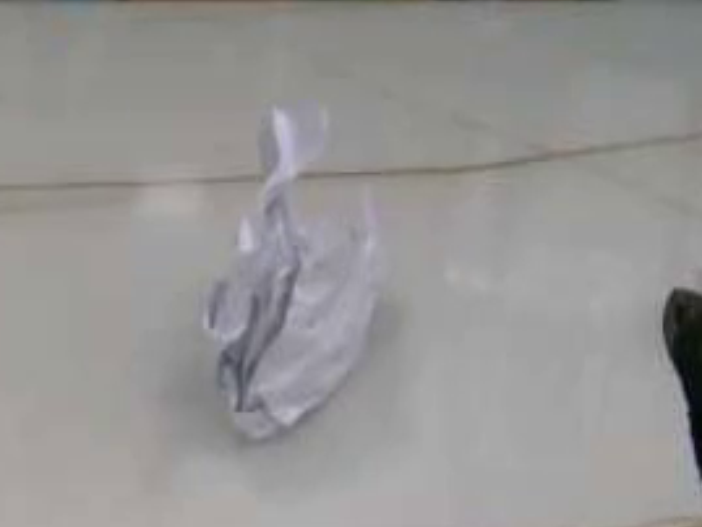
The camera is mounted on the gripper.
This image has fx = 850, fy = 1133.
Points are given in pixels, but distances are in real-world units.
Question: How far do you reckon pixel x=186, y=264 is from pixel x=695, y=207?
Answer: Roughly 34.5 centimeters in a straight line.

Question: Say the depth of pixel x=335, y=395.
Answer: Close to 44.6 centimeters.

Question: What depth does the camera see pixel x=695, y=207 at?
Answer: About 61.3 centimeters from the camera.

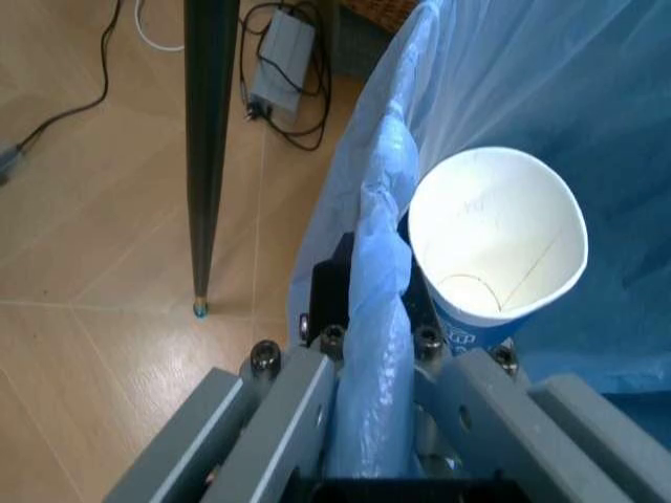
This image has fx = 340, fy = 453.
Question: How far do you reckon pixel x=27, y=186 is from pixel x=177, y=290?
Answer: Roughly 38.8 centimeters in a straight line.

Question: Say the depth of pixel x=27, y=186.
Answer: Close to 77.7 centimeters.

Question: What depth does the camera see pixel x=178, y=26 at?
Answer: About 98.3 centimeters from the camera.

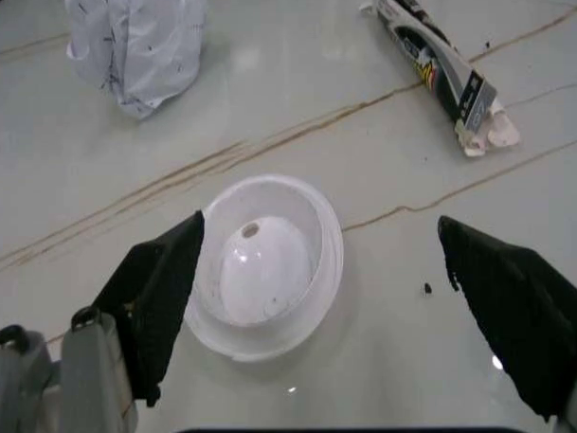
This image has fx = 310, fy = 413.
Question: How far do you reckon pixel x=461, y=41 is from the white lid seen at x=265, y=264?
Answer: Roughly 25.2 centimeters in a straight line.

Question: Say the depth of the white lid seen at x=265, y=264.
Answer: Close to 18.6 centimeters.

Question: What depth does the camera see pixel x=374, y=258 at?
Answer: About 18.1 centimeters from the camera.

